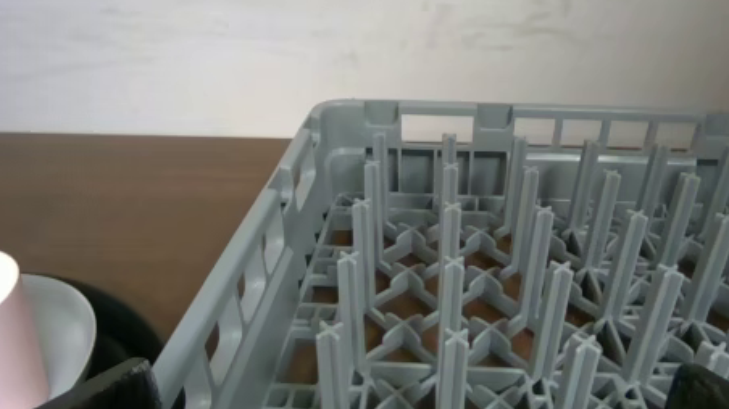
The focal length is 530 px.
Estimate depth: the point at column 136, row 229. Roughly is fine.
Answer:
The point at column 136, row 229 has a depth from the camera of 48 centimetres.
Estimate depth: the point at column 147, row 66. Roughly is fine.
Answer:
The point at column 147, row 66 has a depth from the camera of 62 centimetres.
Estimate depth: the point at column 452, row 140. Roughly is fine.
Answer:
The point at column 452, row 140 has a depth from the camera of 44 centimetres.
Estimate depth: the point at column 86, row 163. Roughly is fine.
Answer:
The point at column 86, row 163 has a depth from the camera of 60 centimetres.
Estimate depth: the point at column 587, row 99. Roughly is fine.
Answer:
The point at column 587, row 99 has a depth from the camera of 58 centimetres.
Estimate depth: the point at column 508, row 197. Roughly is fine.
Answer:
The point at column 508, row 197 has a depth from the camera of 43 centimetres.
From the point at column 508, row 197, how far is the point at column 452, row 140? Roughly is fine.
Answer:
The real-world distance between the point at column 508, row 197 and the point at column 452, row 140 is approximately 7 centimetres.
